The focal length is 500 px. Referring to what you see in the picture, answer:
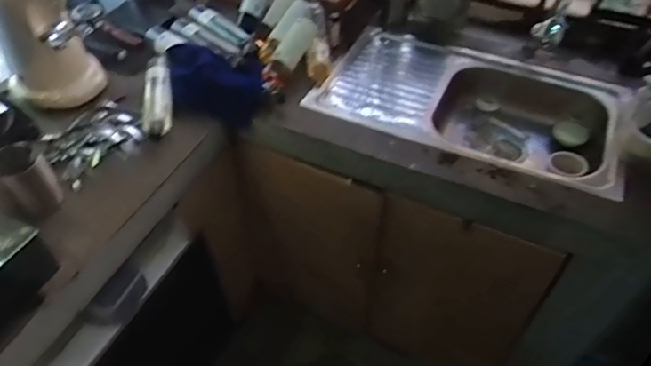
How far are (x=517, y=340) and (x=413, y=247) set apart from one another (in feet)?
1.364

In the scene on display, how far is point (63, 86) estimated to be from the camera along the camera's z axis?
1.261 metres

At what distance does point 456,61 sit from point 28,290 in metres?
1.199

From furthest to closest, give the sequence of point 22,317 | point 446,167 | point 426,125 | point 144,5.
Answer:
point 144,5
point 426,125
point 446,167
point 22,317

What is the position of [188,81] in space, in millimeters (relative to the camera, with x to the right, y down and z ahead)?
(-343, -256, 1265)

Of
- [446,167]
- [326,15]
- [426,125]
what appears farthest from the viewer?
[326,15]

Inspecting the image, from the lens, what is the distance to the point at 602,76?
1.392 metres

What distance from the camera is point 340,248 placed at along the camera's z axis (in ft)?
4.738

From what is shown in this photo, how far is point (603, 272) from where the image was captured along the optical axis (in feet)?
3.610

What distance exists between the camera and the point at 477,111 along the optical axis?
141.9cm

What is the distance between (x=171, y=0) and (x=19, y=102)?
56.9 cm

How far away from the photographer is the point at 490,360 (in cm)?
151.3

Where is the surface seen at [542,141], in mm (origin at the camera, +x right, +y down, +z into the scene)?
(575, -110, 1335)

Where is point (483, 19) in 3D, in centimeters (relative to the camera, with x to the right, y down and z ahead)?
(47.2, -48.8, 150.6)

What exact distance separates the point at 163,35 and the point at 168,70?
0.173 meters

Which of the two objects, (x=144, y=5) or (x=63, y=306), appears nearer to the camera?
(x=63, y=306)

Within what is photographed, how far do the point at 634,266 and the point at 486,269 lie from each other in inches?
12.54

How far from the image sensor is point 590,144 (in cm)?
136.0

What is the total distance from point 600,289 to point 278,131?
839mm

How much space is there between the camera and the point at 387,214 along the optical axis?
50.59 inches

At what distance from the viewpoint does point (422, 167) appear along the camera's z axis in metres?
1.134

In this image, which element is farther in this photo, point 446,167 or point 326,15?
point 326,15

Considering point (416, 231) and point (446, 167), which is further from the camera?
point (416, 231)
